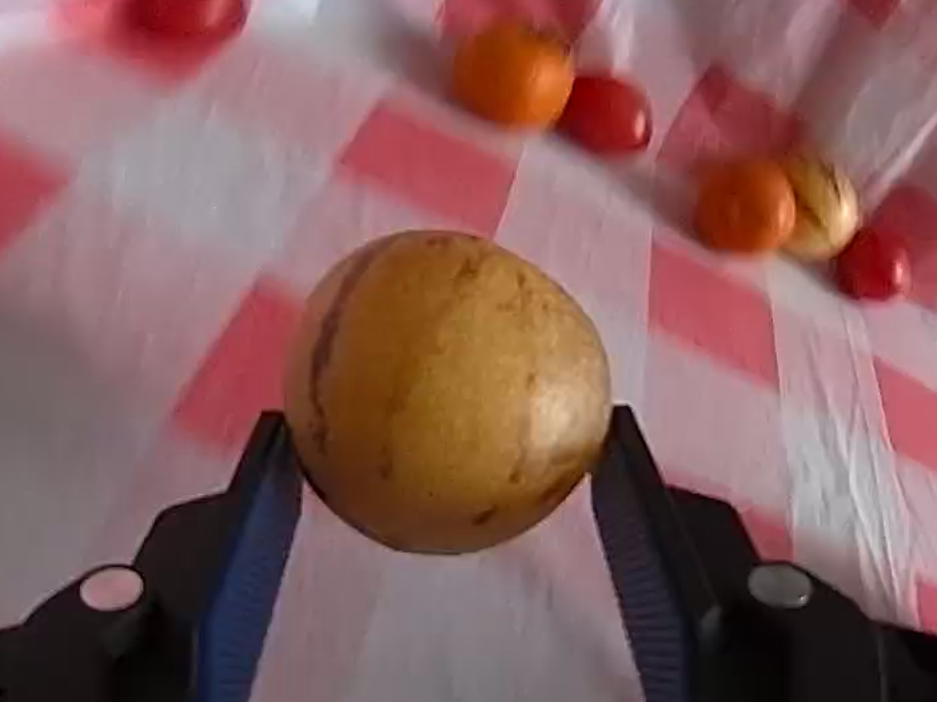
(1) If the striped yellow fruit at column 822, row 206 marks the destination, how far should the tan melon at column 446, row 394 travel left/right, up/down and forward/back as the camera sees it?
Solution: 15.5 cm to the right / 3.0 cm up / 22.2 cm forward
(2) Would the robot find the tan melon at column 446, row 394 narrow enough for its fingers, which open to 2 cm? (yes/no)
Solution: No
